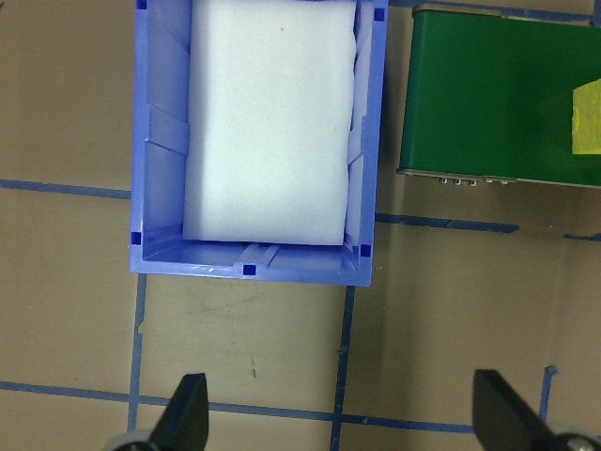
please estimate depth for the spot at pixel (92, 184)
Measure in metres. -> 0.496 m
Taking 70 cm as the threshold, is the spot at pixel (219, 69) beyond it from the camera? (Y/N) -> N
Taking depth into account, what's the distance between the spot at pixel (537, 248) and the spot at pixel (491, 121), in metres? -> 0.170 m
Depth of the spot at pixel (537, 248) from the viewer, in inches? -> 19.4 in
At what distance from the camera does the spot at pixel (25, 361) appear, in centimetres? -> 51.2 cm
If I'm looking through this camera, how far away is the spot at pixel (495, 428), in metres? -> 0.124 m
